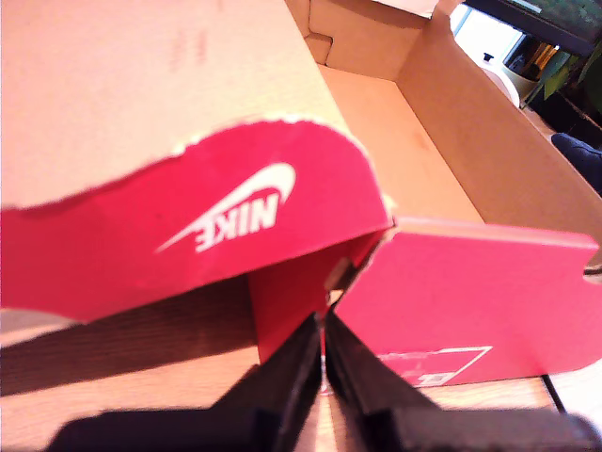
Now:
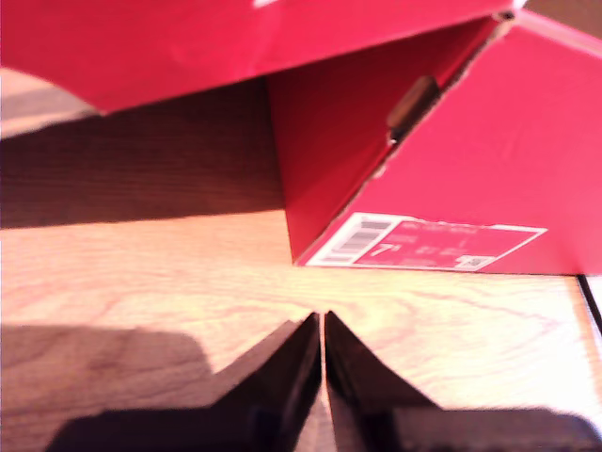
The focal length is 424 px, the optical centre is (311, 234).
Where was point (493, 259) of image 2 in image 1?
[453, 374]
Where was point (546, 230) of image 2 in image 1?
[491, 346]
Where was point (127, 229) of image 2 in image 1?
[109, 386]
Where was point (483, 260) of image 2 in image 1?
[444, 376]
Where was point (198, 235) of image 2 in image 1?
[174, 384]
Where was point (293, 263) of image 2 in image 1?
hidden
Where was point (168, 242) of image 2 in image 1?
[147, 394]
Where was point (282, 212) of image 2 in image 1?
[255, 348]
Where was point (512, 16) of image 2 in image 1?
[395, 225]
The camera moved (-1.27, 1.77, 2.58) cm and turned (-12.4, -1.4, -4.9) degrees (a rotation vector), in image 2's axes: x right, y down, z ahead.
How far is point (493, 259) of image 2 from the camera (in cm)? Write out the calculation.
Match in image 1: (453, 374)
Lens distortion: small
Corrected for the turn = (453, 374) rotated by (12.4, 1.4, 4.9) degrees = (449, 290)
Disparity in x = 449 − 493 = -44 px
Pixels from centre = 449 − 311 = 138 px
Depth = (focal length × move right − pixels from centre × move ahead) ÷ disparity = (424 × (-1.27) − 138 × 2.58) ÷ (-44) = (-538.48 − 356.04) ÷ (-44) = -894.52 ÷ (-44) = 20.3 cm
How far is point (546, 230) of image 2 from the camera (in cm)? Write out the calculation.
Match in image 1: (491, 346)
Lens distortion: small
Corrected for the turn = (491, 346) rotated by (12.4, 1.4, 4.9) degrees = (490, 267)
Disparity in x = 490 − 546 = -56 px
Pixels from centre = 490 − 311 = 179 px
Depth = (focal length × move right − pixels from centre × move ahead) ÷ disparity = (424 × (-1.27) − 179 × 2.58) ÷ (-56) = (-538.48 − 461.82) ÷ (-56) = -1000.3 ÷ (-56) = 17.9 cm
